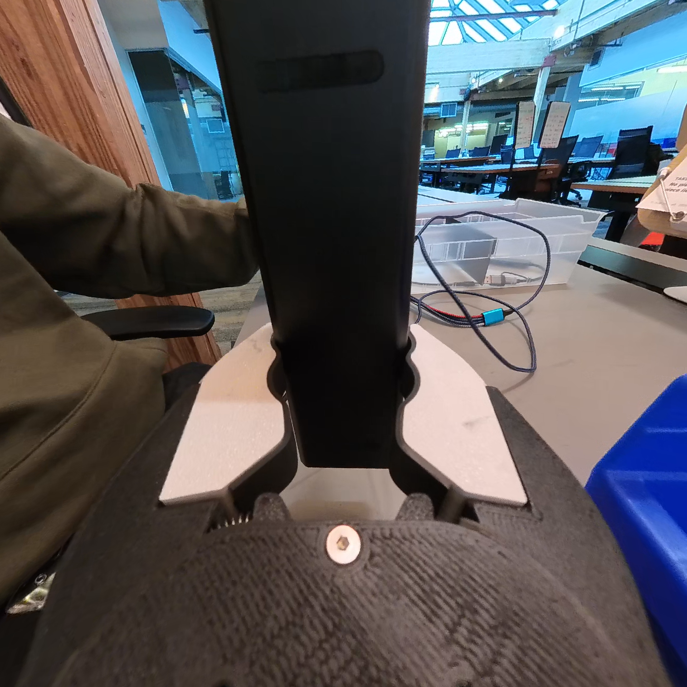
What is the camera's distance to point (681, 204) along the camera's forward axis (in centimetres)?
33.3

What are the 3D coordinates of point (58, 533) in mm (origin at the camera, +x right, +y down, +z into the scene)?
(-191, 127, 193)

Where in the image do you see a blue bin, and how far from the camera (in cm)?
(647, 494), 12.3 cm

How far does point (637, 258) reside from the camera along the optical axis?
0.529 m

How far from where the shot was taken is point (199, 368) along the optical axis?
1.355 feet

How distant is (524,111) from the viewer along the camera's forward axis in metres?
2.335

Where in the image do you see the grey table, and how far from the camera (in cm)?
(580, 356), 29.2 cm

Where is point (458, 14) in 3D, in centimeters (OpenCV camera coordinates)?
(198.3, -565.9, 495.2)

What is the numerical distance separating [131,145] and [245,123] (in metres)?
0.946

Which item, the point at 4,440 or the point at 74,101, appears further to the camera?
the point at 74,101

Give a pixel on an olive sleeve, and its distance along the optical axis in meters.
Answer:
(111, 238), 0.339 meters

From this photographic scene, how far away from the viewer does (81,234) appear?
31.7 cm

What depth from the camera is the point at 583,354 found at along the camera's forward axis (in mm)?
293

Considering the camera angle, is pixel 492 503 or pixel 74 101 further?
pixel 74 101

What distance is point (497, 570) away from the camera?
0.047 metres

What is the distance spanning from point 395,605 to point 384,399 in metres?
0.072

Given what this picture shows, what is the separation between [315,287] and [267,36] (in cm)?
5.6

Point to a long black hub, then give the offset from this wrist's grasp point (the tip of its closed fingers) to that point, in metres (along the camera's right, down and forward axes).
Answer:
(327, 208), offset (-0.005, -0.028, -0.068)

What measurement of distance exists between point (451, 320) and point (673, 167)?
1.094ft

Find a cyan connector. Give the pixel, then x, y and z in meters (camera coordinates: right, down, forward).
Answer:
(493, 318), at (0.183, -0.030, 0.350)

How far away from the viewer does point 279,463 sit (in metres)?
0.071

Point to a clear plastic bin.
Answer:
(557, 238)

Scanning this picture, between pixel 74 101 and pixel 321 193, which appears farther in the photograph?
pixel 74 101
